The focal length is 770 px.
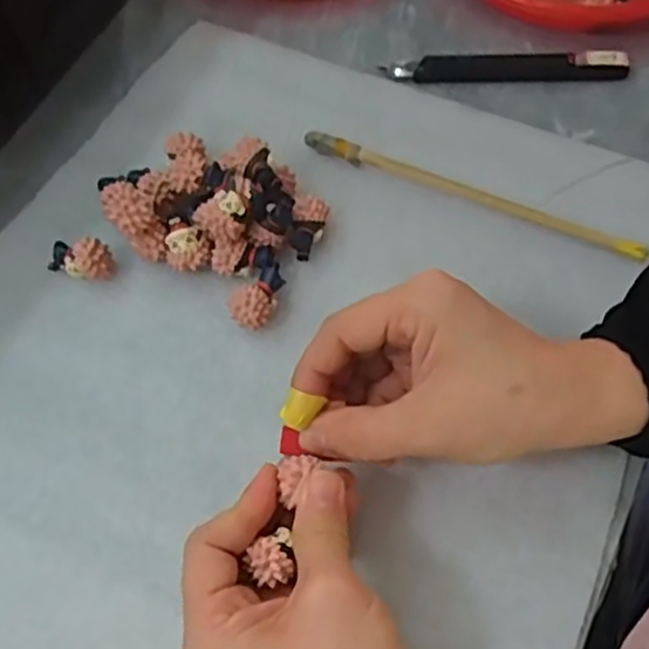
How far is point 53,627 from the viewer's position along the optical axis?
0.990ft

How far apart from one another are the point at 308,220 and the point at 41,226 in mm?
134

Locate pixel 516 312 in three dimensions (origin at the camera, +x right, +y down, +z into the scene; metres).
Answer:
(0.092, -0.006, 0.363)

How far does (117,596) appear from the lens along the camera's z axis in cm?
30.7

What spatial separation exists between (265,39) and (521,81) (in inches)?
6.03

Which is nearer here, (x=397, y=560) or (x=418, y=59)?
(x=397, y=560)

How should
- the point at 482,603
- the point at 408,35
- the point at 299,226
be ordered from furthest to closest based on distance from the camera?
1. the point at 408,35
2. the point at 299,226
3. the point at 482,603

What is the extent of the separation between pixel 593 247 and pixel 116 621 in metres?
0.274

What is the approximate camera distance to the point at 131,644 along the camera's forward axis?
298 millimetres

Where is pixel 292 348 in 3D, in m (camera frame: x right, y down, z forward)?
(-0.015, 0.011, 0.359)

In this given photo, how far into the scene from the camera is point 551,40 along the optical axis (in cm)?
44.9

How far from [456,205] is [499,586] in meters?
0.186

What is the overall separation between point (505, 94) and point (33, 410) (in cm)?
30.2

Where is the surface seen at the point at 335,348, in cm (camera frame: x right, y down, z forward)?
(0.4, 0.9, 28.3)

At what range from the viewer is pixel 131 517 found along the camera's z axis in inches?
12.65

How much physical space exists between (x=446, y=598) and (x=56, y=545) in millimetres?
160

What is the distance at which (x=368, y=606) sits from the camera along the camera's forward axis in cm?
24.7

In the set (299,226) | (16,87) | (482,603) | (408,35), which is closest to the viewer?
(482,603)

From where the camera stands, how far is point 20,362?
0.359 meters

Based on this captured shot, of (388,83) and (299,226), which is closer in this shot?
(299,226)

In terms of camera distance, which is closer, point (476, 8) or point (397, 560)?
point (397, 560)

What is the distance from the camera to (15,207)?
403 millimetres

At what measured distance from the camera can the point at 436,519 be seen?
315 mm
